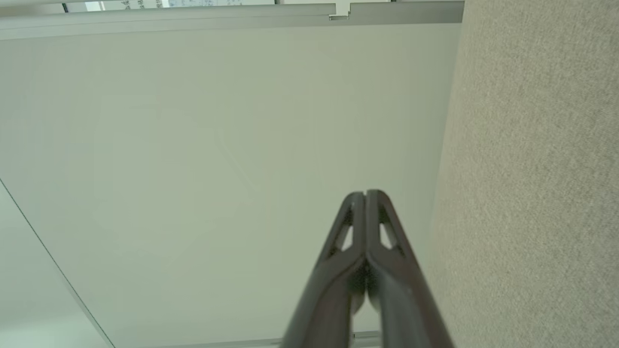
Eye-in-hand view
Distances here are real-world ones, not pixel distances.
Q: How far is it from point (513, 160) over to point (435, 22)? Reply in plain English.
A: My estimate is 49.5 centimeters.
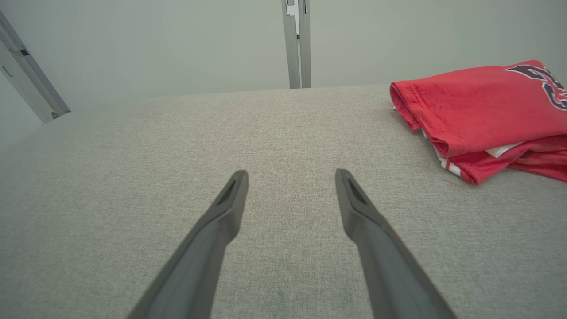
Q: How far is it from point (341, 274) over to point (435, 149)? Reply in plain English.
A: My estimate is 18.3 centimeters.
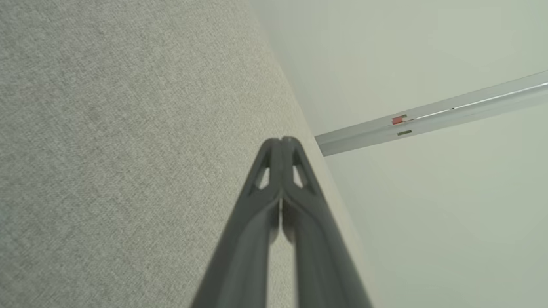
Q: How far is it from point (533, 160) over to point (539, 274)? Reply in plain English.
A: My estimate is 38.4 centimeters.
